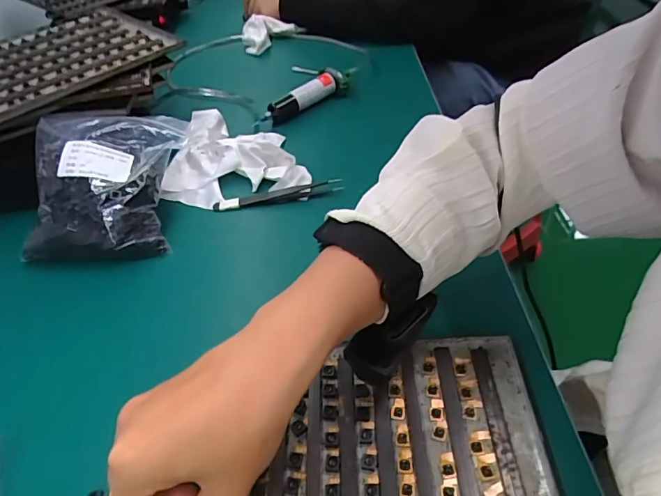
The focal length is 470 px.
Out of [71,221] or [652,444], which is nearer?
[652,444]

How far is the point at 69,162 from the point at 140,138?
7.3 centimetres

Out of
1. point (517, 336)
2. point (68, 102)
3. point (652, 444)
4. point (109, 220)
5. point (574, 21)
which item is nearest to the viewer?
point (652, 444)

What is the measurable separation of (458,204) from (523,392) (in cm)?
13.7

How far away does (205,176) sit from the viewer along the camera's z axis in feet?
1.64

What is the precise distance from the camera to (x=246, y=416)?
0.719ft

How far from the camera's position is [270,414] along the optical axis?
0.22 m

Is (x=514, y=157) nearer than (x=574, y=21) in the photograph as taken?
Yes

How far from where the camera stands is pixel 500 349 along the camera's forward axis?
0.33 meters

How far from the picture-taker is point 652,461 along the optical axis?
196 mm

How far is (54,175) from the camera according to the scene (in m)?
0.42

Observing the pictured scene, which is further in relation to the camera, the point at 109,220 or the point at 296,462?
the point at 109,220

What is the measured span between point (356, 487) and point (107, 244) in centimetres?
28.7

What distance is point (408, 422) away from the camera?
0.30 m

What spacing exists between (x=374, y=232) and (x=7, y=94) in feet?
1.39

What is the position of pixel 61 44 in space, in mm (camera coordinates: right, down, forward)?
(-309, -235, 539)

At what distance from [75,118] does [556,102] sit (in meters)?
0.43

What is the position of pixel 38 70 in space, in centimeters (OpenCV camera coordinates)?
(-30.8, -18.8, 49.5)

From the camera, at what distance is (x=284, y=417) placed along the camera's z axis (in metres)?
0.23

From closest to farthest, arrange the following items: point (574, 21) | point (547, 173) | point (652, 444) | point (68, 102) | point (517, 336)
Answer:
1. point (652, 444)
2. point (547, 173)
3. point (517, 336)
4. point (68, 102)
5. point (574, 21)

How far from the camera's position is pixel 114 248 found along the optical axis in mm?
412

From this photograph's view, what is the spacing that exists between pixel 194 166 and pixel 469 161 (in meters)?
0.34

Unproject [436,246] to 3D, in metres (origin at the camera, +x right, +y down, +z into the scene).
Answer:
(0.060, -0.001, 0.264)
